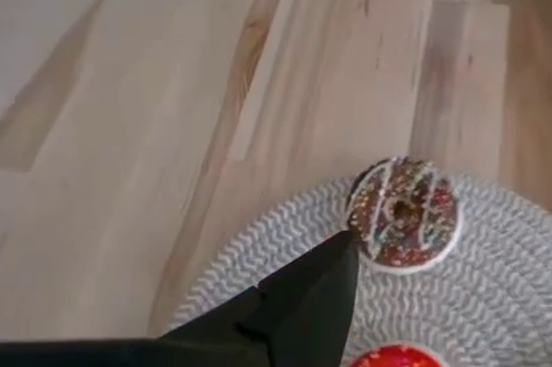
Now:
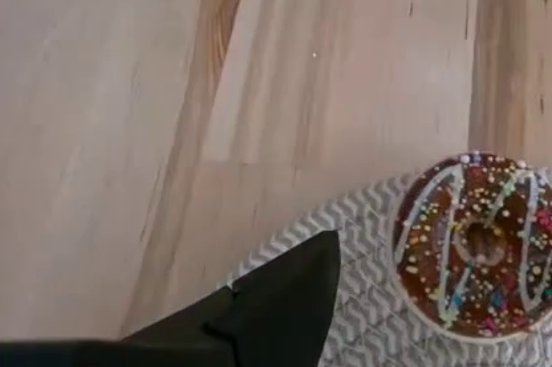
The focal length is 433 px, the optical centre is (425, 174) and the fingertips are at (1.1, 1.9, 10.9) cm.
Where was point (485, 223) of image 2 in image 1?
[406, 201]
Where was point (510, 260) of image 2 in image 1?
[416, 221]
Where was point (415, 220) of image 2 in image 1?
[359, 194]
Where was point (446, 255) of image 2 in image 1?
[376, 215]
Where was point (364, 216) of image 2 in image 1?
[331, 198]
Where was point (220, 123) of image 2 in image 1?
[241, 135]
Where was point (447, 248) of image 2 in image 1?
[378, 212]
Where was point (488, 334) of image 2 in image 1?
[398, 263]
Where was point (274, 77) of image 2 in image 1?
[280, 106]
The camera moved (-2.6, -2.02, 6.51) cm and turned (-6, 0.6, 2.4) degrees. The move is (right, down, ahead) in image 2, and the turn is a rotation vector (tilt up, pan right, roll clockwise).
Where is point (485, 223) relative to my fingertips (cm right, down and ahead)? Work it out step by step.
Same point in image 1: (406, 201)
Lens distortion: small
With the camera's turn undone = (406, 201) rotated by (6, -0.6, -2.4) degrees = (402, 156)
Parallax in x = 402 - 485 = -83 px
Pixels from centre = 402 - 425 = -23 px
Depth = (focal length · move right - pixels from centre · move ahead) / parallax = (433 · (-2.6) - (-23) · 6.51) / (-83) = (-1125.8 - (-149.73)) / (-83) = -976.07 / (-83) = 11.8 cm
Right of the camera = (x - centre x) · depth / focal length = (485 - 425) · 11.8 / 433 = 1.6 cm
Down from the camera = (y - centre y) · depth / focal length = (223 - 174) · 11.8 / 433 = 1.3 cm
From the fingertips = (right, down, depth) - fingertips = (1.6, 1.3, 11.8) - (1.1, 1.9, 10.9) = (0.5, -0.6, 0.9) cm
Would the fingertips close on that exact spot? maybe
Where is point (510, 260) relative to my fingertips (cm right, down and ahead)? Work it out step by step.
Same point in image 1: (416, 221)
Lens distortion: small
With the camera's turn undone = (416, 221) rotated by (6, -0.6, -2.4) degrees = (413, 176)
Parallax in x = 413 - 510 = -97 px
Pixels from centre = 413 - 425 = -12 px
Depth = (focal length · move right - pixels from centre · move ahead) / parallax = (433 · (-2.6) - (-12) · 6.51) / (-97) = (-1125.8 - (-78.12)) / (-97) = -1047.68 / (-97) = 10.8 cm
Right of the camera = (x - centre x) · depth / focal length = (510 - 425) · 10.8 / 433 = 2.1 cm
Down from the camera = (y - centre y) · depth / focal length = (260 - 174) · 10.8 / 433 = 2.1 cm
From the fingertips = (right, down, depth) - fingertips = (2.1, 2.1, 10.8) - (1.1, 1.9, 10.9) = (1.0, 0.2, -0.1) cm
Would the fingertips close on that exact spot? yes
